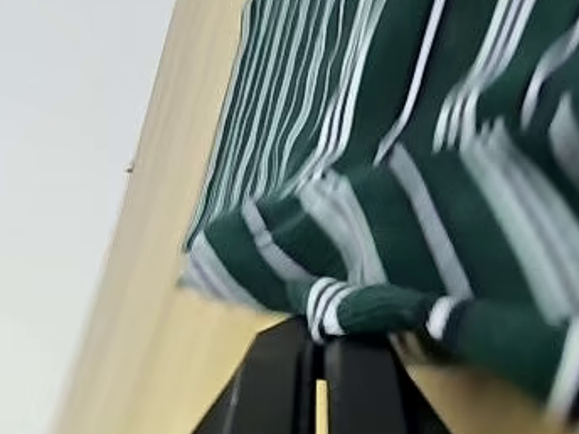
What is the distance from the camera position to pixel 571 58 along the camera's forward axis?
108mm

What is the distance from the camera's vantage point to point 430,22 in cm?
15.0

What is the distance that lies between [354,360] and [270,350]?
0.042ft

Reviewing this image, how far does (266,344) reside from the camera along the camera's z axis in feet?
0.25

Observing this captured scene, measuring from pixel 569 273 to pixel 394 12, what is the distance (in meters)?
0.10

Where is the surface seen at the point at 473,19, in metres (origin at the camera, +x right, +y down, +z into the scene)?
(0.048, -0.051, 0.138)

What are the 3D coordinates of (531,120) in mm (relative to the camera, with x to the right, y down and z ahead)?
(51, -20, 109)

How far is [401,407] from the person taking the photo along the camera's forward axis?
65 millimetres

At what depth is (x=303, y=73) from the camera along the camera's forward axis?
21.9 centimetres

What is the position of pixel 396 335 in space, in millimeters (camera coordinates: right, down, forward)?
(20, 22, 91)

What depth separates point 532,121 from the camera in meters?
0.11

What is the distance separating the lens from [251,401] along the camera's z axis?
0.07 metres

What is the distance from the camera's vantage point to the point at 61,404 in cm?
58.7

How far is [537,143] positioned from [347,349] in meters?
0.06

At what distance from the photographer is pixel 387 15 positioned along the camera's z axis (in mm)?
163
